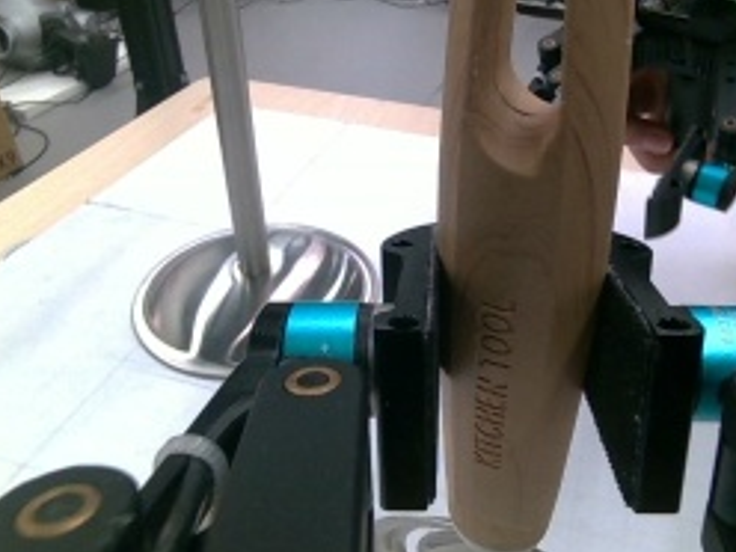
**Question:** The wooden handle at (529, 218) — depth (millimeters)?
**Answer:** 82 millimeters.

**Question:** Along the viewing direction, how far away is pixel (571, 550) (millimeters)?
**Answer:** 279 millimeters.

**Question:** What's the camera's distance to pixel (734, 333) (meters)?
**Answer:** 0.075 meters.

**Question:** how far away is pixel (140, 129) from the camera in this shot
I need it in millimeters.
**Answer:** 640 millimeters.

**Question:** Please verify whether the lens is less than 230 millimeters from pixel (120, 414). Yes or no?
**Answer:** No.

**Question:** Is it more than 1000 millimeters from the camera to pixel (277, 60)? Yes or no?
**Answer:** Yes.

